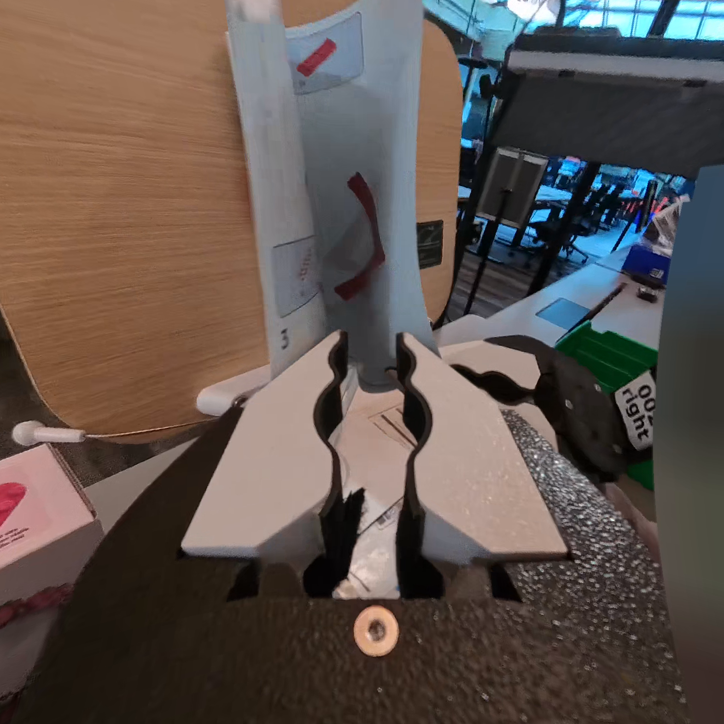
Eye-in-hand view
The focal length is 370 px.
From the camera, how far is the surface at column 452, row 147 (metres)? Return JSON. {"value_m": 0.34}
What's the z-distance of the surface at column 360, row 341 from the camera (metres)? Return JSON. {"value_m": 0.17}
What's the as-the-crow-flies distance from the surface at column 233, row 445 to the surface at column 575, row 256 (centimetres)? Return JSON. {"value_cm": 549}
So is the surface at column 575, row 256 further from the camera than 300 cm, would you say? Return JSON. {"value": true}
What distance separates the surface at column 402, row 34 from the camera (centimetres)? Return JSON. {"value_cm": 12}
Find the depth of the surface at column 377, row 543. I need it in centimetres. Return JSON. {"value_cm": 33}
